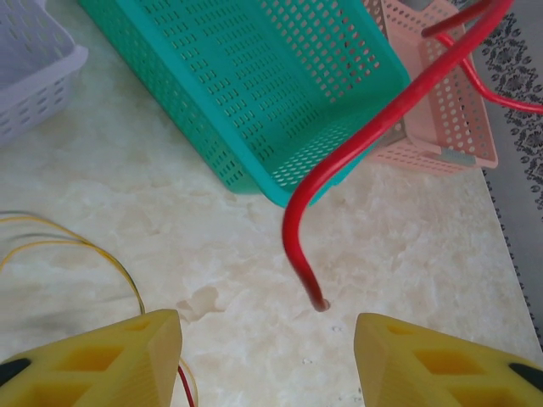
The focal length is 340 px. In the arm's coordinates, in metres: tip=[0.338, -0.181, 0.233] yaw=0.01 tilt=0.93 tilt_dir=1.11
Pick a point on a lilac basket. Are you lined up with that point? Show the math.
Lilac basket: at (25, 58)
Where the gripper would land if lowered vertically: (127, 324)
Error right in the image ≈ -0.110 m
Error up in the image ≈ 0.203 m
Image right, in the arm's axes = (cos(yaw), sin(yaw)) = (cos(0.01), sin(0.01)) = (1.000, 0.010)
Image up, in the arm's axes = (-sin(yaw), cos(yaw)) = (-0.010, 1.000)
Move = error right × image right + error up × image up = -0.110 × (1.000, 0.010) + 0.203 × (-0.010, 1.000) = (-0.112, 0.202) m
New position = tip + move = (0.338, -0.181) + (-0.112, 0.202) = (0.226, 0.021) m
Distance to move = √((-0.112)² + 0.202²) = 0.231 m
Lined up (within 0.02 m)? 0.231 ≥ 0.02, so no
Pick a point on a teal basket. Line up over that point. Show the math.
Teal basket: at (268, 82)
Where the gripper would land if lowered vertically: (127, 324)
Error right in the image ≈ 0.122 m
Error up in the image ≈ 0.281 m
Image right, in the arm's axes = (cos(yaw), sin(yaw)) = (cos(0.01), sin(0.01)) = (1.000, 0.010)
Image up, in the arm's axes = (-sin(yaw), cos(yaw)) = (-0.010, 1.000)
Move = error right × image right + error up × image up = 0.122 × (1.000, 0.010) + 0.281 × (-0.010, 1.000) = (0.119, 0.282) m
New position = tip + move = (0.338, -0.181) + (0.119, 0.282) = (0.457, 0.101) m
Distance to move = √(0.119² + 0.282²) = 0.306 m
Lined up to begin with (within 0.02 m)? 0.306 ≥ 0.02, so no
